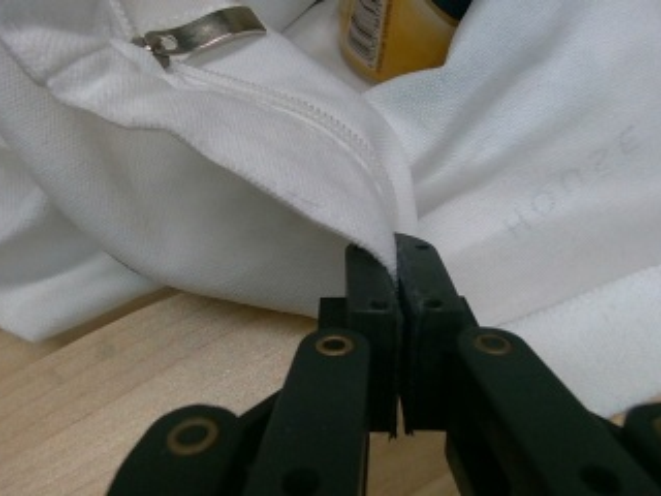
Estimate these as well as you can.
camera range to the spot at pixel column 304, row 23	18.5 centimeters.
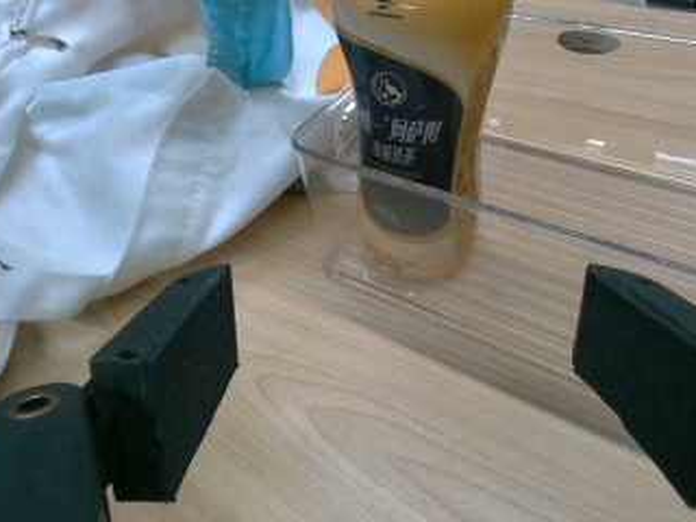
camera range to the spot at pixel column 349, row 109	21.8 centimeters.
